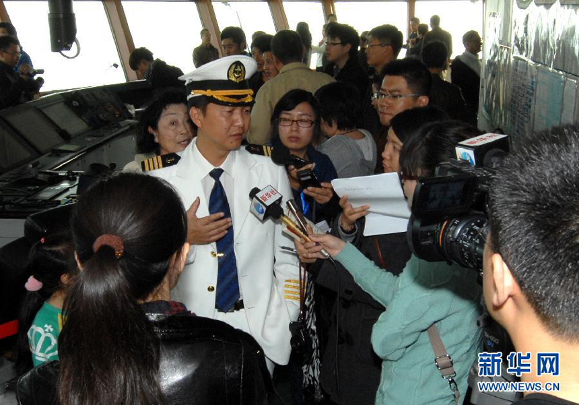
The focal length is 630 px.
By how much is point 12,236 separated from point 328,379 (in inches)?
76.9

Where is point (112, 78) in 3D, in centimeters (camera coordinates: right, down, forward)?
(-290, -203, 1027)

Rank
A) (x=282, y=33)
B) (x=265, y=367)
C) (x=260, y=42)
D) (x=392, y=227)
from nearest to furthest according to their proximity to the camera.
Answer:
(x=265, y=367) < (x=392, y=227) < (x=282, y=33) < (x=260, y=42)

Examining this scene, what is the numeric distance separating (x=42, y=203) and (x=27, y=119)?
1776mm

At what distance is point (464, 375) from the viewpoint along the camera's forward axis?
1738 mm

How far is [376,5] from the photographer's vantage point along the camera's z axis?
1338 cm

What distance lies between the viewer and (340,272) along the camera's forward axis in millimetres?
2094

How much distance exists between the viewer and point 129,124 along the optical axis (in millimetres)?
5609

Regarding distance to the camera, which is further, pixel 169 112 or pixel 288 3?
pixel 288 3

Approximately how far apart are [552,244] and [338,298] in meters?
1.31

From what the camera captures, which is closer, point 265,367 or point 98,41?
point 265,367

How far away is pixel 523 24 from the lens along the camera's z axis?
291cm

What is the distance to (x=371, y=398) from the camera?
2039mm

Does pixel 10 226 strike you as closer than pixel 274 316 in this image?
No

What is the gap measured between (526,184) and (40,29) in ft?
30.2

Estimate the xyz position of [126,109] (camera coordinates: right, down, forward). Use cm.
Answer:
(-157, -90, 608)

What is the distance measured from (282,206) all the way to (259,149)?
10.5 inches

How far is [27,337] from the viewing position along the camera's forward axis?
223 centimetres

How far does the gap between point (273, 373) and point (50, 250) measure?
35.4 inches

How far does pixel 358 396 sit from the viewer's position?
6.75ft

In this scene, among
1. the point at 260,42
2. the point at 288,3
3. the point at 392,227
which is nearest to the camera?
the point at 392,227

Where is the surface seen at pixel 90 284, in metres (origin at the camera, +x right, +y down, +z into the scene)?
(-0.38, 0.16, 1.21)

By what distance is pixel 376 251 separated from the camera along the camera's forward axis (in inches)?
81.9
